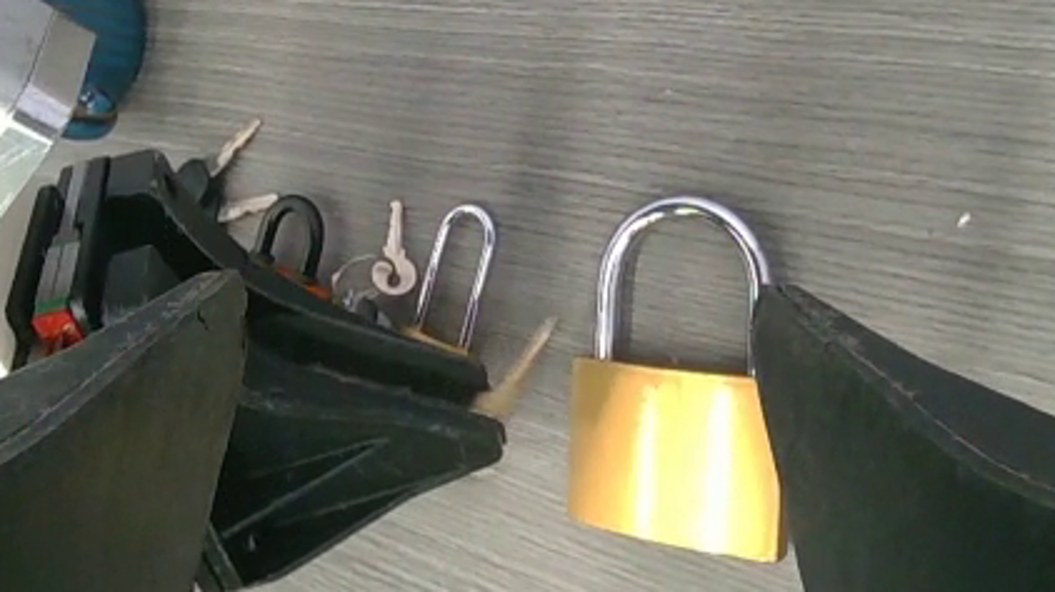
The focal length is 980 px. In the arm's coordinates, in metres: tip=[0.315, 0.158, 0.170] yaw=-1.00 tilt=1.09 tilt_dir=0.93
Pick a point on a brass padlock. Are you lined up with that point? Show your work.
Brass padlock: at (671, 455)
Where the gripper would land if lowered vertically: (801, 304)
Offset right in the image: about -0.033 m
Offset up in the image: about -0.042 m
Image right, in the arm's axes = (cos(yaw), sin(yaw)) = (cos(-1.00), sin(-1.00)) = (0.540, -0.841)
Image up, in the arm's axes = (-sin(yaw), cos(yaw)) = (0.841, 0.540)
Move = offset right * image right + offset up * image up = -0.033 * (0.540, -0.841) + (-0.042) * (0.841, 0.540) = (-0.053, 0.005) m
Goal = tip + move = (0.315, 0.158) + (-0.053, 0.005) = (0.262, 0.163) m
Distance to move = sqrt((-0.053)^2 + 0.005^2) = 0.053 m
Lined up (within 0.02 m)? 0.053 >= 0.02, so no
